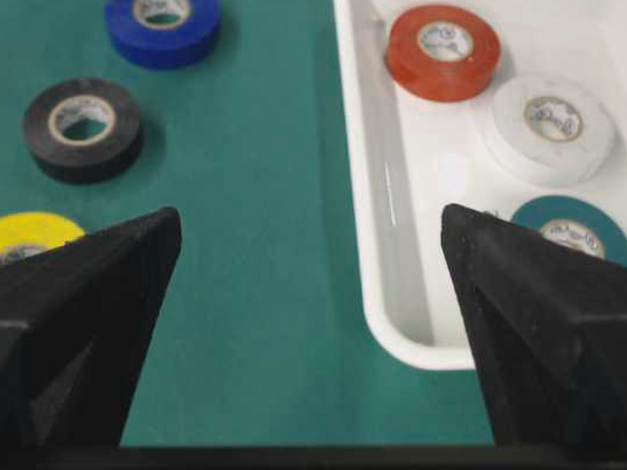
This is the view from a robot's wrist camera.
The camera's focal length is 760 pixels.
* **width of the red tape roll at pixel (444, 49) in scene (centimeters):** 7
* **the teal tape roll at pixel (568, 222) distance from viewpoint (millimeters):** 416
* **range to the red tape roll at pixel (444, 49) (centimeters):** 49
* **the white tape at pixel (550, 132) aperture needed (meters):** 0.07
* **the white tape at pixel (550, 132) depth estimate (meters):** 0.47
